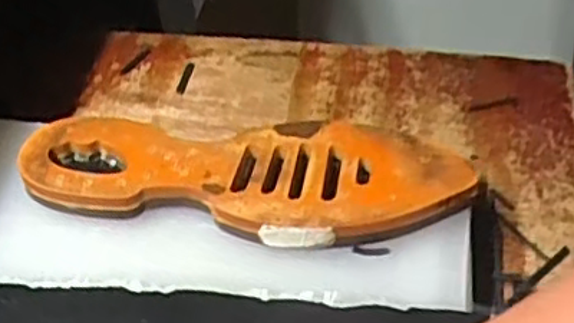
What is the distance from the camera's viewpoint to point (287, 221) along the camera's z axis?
0.506m

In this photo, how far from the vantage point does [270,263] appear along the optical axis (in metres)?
0.508

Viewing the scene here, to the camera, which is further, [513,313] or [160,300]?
[160,300]

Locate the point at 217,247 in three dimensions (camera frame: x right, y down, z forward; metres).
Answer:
(-0.044, 0.054, 0.518)

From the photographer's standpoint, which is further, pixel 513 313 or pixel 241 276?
pixel 241 276

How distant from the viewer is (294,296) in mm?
494

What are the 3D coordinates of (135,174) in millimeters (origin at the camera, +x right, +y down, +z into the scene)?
(-101, 9, 542)

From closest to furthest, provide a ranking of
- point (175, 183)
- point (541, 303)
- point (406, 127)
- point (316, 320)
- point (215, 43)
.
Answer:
1. point (541, 303)
2. point (316, 320)
3. point (175, 183)
4. point (406, 127)
5. point (215, 43)

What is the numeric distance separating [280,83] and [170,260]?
0.809ft

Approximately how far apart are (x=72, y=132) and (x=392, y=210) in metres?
0.232

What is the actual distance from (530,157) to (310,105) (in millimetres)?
175

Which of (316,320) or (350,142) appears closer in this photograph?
(316,320)

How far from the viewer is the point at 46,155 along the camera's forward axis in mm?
558

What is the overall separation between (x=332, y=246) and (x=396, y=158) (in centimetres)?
7.8

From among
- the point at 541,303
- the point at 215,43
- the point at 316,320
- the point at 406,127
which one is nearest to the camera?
the point at 541,303

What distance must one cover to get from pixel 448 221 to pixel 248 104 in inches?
9.01

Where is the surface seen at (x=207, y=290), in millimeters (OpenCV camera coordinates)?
(-48, 78, 495)

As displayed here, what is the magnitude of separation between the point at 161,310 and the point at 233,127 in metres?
0.221

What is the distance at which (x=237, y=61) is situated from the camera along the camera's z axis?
731mm

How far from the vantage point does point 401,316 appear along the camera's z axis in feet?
1.582

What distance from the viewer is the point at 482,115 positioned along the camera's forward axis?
0.662 metres

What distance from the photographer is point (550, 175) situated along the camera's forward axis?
617 mm

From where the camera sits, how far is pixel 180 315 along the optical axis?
0.482 metres
